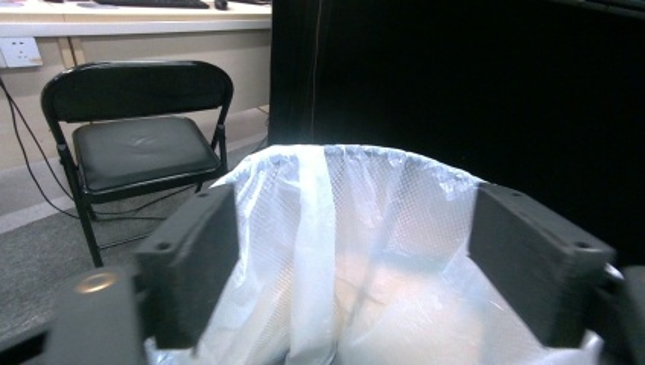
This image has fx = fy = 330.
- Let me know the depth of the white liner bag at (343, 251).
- About 0.27 metres.
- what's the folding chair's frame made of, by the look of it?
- Black-painted metal
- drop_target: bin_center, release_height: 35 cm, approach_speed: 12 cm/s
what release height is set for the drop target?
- 35 cm
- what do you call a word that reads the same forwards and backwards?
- A palindrome
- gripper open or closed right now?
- The gripper is open, with its two jaws spread wide apart.
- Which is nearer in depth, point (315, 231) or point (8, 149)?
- Point (315, 231).
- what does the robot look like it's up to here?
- Probably dropping something into a bin
